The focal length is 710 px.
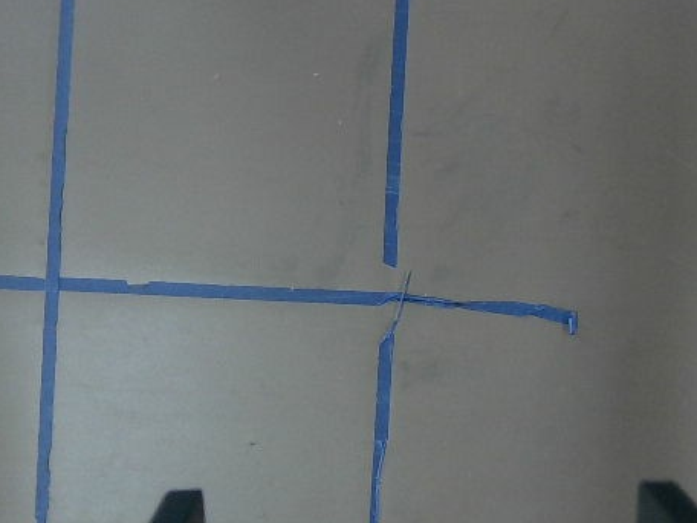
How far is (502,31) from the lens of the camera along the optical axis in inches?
19.69

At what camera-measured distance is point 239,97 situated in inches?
20.06

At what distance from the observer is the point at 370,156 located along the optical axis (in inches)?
19.94

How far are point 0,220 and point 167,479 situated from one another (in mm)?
223

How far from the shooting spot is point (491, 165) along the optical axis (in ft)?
1.650

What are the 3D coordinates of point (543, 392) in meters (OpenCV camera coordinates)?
(0.139, 0.093, 0.505)

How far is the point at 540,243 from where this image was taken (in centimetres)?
50.3

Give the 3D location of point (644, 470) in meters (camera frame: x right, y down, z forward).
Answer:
(0.211, 0.149, 0.504)

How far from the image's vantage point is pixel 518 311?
1.656 ft

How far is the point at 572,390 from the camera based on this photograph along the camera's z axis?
504 mm

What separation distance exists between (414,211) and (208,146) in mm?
156

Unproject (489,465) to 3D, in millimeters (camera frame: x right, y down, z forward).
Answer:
(101, 146, 508)

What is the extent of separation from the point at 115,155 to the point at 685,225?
41.1cm

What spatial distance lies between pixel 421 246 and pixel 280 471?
0.191 metres

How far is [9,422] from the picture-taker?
52.3 cm

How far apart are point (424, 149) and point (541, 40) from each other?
114 millimetres

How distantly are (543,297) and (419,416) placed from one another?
12.3 centimetres

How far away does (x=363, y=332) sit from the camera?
510 mm
